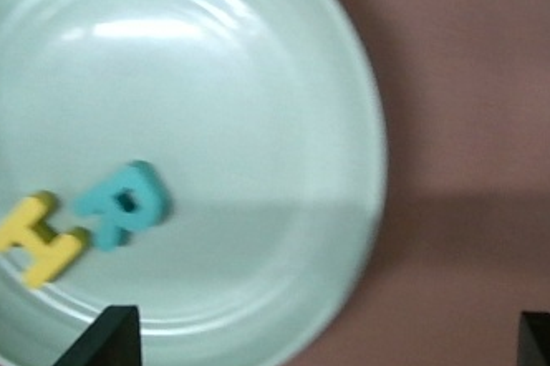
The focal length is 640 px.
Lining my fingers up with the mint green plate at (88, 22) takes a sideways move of 3.9 inches left.
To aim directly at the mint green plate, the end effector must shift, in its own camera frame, up.
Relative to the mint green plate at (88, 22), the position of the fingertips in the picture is lower.
